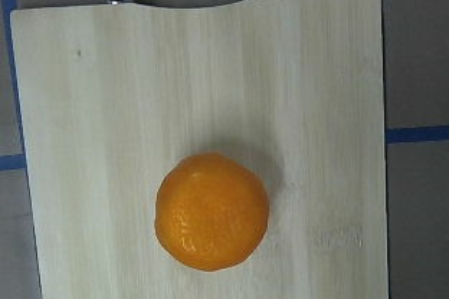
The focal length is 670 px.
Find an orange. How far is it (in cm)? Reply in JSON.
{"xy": [212, 210], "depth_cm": 39.1}
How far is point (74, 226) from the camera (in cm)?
46.4
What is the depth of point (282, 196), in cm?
46.0
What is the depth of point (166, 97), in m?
0.45
